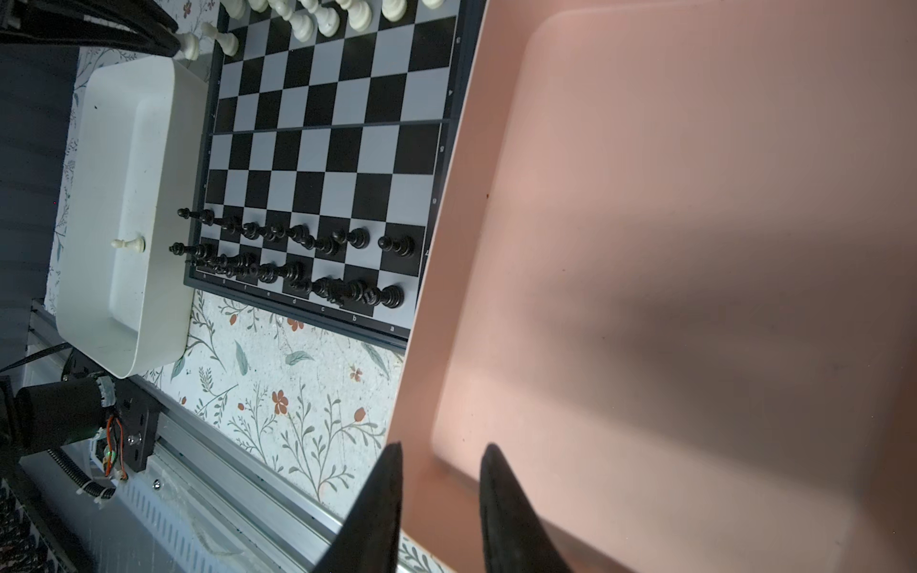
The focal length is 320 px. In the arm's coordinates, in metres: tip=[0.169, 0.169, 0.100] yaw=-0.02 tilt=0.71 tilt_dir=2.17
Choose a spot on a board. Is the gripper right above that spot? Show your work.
Board: pixel (332, 124)
Going straight down, the gripper lands at: (512, 393)
Gap right in the image ≈ -0.110 m
Gap up in the image ≈ 0.157 m
Image right, in the arm's axes = (cos(yaw), sin(yaw)) = (cos(-0.02), sin(-0.02)) = (1.000, -0.020)
Image up, in the arm's axes = (-sin(yaw), cos(yaw)) = (0.020, 1.000)
Move = gap right × image right + gap up × image up = -0.110 × (1.000, -0.020) + 0.157 × (0.020, 1.000) = (-0.107, 0.159) m
Target = tip + move = (0.169, 0.169) + (-0.107, 0.159) = (0.062, 0.328) m
Length of the move = √((-0.107)² + 0.159²) = 0.192 m
Lined up (within 0.02 m)? 0.192 ≥ 0.02, so no
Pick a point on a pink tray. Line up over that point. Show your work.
Pink tray: pixel (664, 327)
Going straight down, the gripper lands at: (512, 393)
Gap right in the image ≈ 0.070 m
Gap up in the image ≈ 0.034 m
Image right, in the arm's axes = (cos(yaw), sin(yaw)) = (cos(-0.02), sin(-0.02)) = (1.000, -0.020)
Image up, in the arm's axes = (-sin(yaw), cos(yaw)) = (0.020, 1.000)
Move = gap right × image right + gap up × image up = 0.070 × (1.000, -0.020) + 0.034 × (0.020, 1.000) = (0.071, 0.033) m
Target = tip + move = (0.169, 0.169) + (0.071, 0.033) = (0.240, 0.202) m
Length of the move = √(0.071² + 0.033²) = 0.078 m
Already lined up (within 0.02 m)? 0.078 ≥ 0.02, so no
